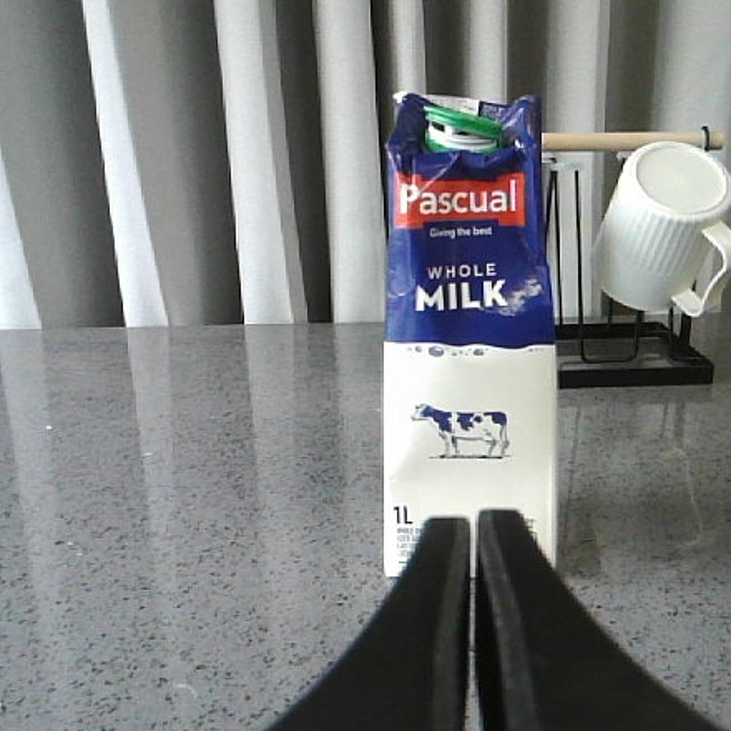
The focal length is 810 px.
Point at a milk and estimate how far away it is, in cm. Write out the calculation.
Pixel: (469, 333)
Edge pixels: (386, 335), (554, 335)
Size in pixels = 554 − 386 = 168 px
Physical size ≈ 6.5 cm
Depth = focal length × physical size / size in pixels = 810 × 6.5 / 168 = 31.3 cm
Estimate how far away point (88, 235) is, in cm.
76.4
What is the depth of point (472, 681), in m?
0.252
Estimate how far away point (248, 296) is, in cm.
76.2
